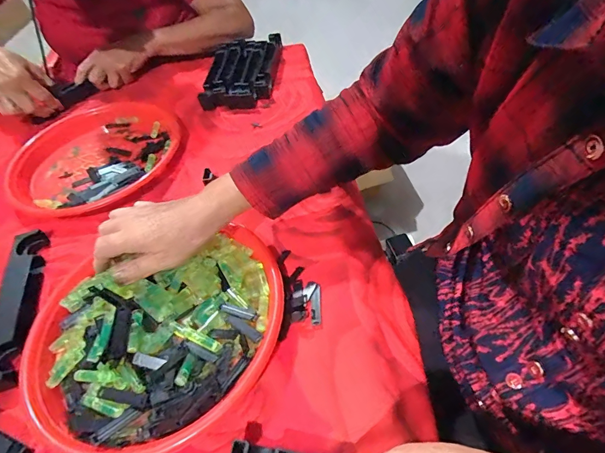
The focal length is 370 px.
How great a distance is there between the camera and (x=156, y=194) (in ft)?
1.815

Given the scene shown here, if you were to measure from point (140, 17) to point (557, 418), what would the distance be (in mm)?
888

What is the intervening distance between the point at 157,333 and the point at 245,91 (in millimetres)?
429

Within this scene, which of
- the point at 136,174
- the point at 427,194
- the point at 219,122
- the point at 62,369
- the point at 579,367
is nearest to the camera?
the point at 579,367

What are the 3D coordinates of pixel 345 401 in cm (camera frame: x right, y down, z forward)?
(3.9, 15.7, 34.3)

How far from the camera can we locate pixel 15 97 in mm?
628

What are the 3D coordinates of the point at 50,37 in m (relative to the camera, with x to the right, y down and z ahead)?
(-0.517, -0.389, 0.768)

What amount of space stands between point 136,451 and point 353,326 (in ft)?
0.699

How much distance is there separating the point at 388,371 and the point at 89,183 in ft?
1.612

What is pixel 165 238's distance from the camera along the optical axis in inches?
14.92

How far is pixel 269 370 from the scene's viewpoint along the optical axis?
36.9cm

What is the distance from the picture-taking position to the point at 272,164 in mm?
394

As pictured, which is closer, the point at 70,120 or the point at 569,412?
the point at 569,412

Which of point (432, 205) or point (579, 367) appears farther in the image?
point (432, 205)

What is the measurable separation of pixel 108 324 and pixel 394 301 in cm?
29.9

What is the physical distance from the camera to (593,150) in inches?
7.11

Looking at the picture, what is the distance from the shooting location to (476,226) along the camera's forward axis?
302mm

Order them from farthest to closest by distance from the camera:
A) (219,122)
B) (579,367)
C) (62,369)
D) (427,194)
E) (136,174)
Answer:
(427,194) > (219,122) > (136,174) > (62,369) > (579,367)

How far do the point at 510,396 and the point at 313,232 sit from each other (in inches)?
10.21

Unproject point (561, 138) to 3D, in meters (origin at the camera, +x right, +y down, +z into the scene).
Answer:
(0.145, -0.049, 0.200)

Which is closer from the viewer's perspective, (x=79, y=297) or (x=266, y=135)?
(x=79, y=297)

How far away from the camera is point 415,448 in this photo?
25.9 centimetres

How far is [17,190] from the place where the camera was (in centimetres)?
52.3
